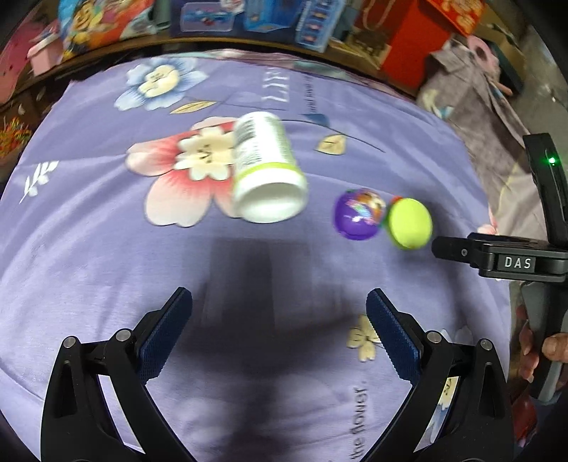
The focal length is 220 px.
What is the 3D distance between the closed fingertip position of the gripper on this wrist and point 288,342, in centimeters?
4.7

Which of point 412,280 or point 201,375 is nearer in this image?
point 201,375

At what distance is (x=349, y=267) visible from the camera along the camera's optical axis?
181 mm

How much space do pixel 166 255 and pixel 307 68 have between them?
1.164ft

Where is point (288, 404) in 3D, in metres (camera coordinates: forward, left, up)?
(0.118, -0.008, -0.123)

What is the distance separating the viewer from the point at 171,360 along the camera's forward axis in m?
0.115

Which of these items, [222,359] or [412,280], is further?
[412,280]

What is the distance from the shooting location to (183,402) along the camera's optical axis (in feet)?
0.335

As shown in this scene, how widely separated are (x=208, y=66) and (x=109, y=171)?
0.773 feet

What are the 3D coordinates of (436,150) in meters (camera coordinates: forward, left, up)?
(0.329, -0.318, 0.159)

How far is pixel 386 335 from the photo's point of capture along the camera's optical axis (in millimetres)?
82

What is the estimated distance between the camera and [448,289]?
204mm

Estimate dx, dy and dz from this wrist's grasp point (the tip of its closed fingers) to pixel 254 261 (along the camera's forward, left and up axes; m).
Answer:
(0.033, 0.017, 0.012)

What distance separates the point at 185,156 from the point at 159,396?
7.84 inches

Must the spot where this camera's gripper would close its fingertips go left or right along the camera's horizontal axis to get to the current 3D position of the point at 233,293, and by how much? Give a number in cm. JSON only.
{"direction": "left", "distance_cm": 3.1}

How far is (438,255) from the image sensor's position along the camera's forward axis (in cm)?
14.7

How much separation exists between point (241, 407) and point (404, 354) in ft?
0.372

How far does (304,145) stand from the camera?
0.231 meters

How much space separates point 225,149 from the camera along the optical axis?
0.640 ft

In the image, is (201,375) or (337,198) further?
(337,198)

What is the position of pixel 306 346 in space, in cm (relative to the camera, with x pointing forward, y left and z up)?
(14.3, -2.1, -8.5)

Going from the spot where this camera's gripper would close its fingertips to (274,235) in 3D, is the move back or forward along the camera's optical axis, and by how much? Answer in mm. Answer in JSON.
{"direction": "forward", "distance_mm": 47}

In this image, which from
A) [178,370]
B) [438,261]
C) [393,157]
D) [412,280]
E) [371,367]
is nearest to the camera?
[178,370]

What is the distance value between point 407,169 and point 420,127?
17.1cm

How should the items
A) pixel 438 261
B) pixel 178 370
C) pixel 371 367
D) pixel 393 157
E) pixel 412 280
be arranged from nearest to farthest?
pixel 178 370, pixel 371 367, pixel 412 280, pixel 438 261, pixel 393 157

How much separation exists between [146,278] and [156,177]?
9.0cm

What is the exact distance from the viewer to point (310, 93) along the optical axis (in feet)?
0.958
